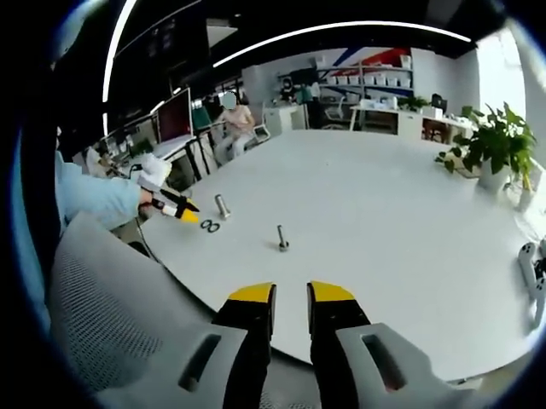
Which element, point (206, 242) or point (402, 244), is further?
point (206, 242)

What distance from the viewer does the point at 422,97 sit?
121.59 inches

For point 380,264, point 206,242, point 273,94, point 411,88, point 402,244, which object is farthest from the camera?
point 273,94

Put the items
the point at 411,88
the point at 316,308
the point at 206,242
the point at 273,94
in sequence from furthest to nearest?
the point at 273,94, the point at 411,88, the point at 206,242, the point at 316,308

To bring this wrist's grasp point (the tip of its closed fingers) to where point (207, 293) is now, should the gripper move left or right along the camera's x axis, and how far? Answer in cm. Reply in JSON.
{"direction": "left", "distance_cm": 15.1}

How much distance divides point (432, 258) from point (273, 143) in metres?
0.95

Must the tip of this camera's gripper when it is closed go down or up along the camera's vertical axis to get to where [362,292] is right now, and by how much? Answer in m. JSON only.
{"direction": "down", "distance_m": 0.085}

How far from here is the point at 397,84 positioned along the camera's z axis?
11.116 ft

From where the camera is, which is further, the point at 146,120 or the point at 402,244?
the point at 146,120

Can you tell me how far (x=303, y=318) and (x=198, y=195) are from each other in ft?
1.80

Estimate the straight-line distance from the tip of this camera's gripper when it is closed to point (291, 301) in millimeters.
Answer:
155

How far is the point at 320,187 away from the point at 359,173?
0.521 feet

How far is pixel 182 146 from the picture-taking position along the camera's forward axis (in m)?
0.66

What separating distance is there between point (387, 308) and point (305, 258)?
17.1 centimetres

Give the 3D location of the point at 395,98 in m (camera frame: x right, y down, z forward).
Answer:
(1.911, -1.816, 2.291)

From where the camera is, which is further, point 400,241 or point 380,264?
point 400,241

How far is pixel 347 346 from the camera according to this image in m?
0.05

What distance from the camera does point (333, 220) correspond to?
1.286ft

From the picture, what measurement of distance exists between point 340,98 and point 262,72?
309.8 centimetres

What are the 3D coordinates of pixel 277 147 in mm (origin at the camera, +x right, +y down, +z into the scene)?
(-38, -293, 923)

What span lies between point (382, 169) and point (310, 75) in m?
3.84

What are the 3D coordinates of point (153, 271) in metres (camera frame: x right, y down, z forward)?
(-0.278, 0.145, 0.288)

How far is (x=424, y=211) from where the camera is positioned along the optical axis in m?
0.35

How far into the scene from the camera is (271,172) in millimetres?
661

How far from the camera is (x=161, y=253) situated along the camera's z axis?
14.69 inches

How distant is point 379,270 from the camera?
26.2cm

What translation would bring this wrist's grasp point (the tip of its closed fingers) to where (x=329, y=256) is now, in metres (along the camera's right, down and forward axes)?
(0.070, 0.043, 0.183)
